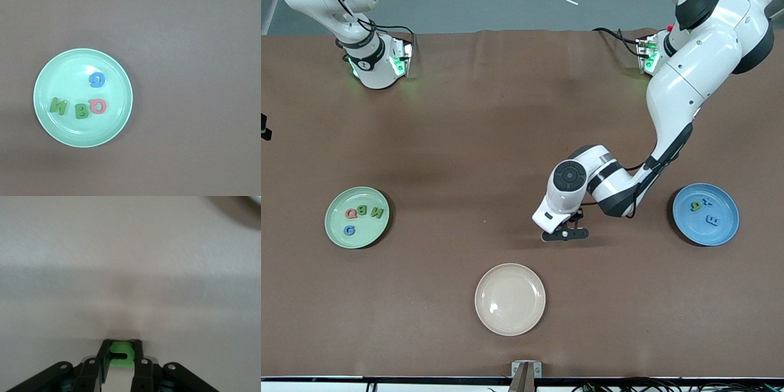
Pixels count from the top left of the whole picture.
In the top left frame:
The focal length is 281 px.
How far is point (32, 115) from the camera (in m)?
0.590
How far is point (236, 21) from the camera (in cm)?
54.5
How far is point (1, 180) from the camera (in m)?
0.619
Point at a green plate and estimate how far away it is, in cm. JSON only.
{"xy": [84, 134], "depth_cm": 58.6}
